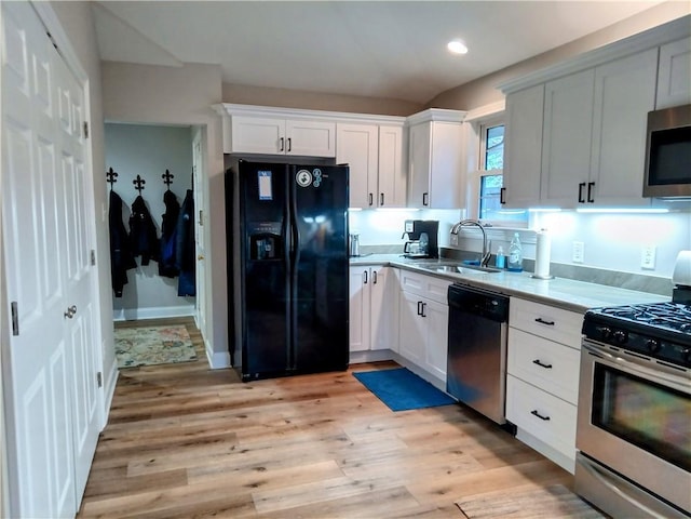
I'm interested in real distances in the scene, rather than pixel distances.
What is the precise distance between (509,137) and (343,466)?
2335mm

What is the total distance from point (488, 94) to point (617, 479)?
2971 mm

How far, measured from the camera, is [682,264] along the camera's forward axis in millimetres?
2369

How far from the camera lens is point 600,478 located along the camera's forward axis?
223 centimetres

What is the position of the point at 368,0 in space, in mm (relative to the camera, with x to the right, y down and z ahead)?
(153, -1703, 3219)

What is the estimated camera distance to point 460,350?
3281 millimetres

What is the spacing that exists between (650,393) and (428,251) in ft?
9.09

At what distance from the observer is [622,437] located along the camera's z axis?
83.9 inches

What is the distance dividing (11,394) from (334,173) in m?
2.94

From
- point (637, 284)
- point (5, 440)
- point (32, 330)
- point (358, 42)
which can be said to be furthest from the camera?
point (358, 42)

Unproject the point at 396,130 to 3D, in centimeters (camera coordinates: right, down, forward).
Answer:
(47, -119, 452)

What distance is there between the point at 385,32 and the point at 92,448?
3.31m

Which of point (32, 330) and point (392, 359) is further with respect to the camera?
point (392, 359)

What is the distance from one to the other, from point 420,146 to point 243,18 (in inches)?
71.3

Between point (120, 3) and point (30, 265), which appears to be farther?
point (120, 3)

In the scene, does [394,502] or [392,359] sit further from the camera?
[392,359]

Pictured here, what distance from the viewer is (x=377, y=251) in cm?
488

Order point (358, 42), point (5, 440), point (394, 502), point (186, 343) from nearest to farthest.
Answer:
point (5, 440) → point (394, 502) → point (358, 42) → point (186, 343)

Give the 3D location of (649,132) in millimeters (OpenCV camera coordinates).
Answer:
(1460, -610, 2348)

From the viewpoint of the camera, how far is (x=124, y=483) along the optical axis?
8.01 ft

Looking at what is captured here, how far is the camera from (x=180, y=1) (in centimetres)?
324

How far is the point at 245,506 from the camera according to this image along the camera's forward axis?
227cm

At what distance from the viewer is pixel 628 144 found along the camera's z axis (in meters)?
2.50
